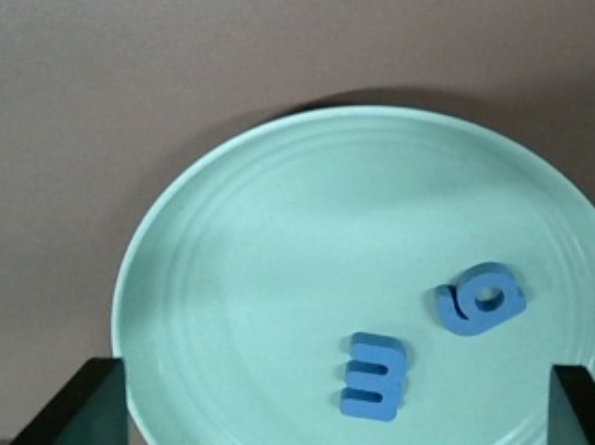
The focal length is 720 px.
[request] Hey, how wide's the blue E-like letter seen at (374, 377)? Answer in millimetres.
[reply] 24 millimetres
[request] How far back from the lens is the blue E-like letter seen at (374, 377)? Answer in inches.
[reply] 11 inches
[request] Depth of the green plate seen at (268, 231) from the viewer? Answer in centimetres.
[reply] 28 centimetres
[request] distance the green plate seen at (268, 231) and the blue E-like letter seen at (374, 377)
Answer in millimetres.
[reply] 74 millimetres
